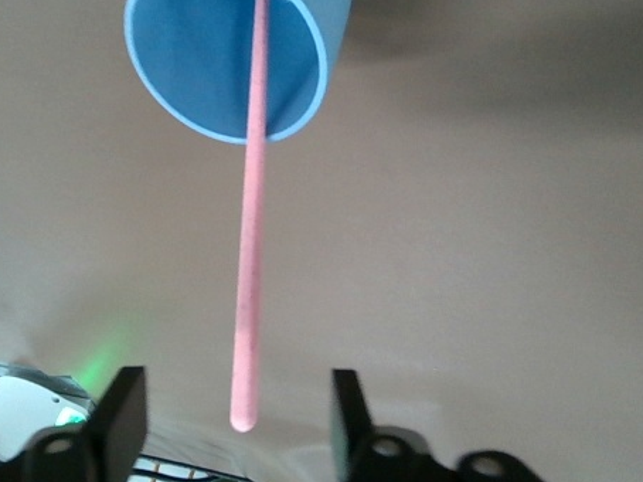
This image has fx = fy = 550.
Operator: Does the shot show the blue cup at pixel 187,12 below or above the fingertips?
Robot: above
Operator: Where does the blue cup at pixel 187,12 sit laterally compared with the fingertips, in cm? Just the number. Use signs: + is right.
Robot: -2.6
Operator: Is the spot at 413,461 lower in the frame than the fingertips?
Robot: yes
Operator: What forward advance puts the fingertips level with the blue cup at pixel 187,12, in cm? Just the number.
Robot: 8.1
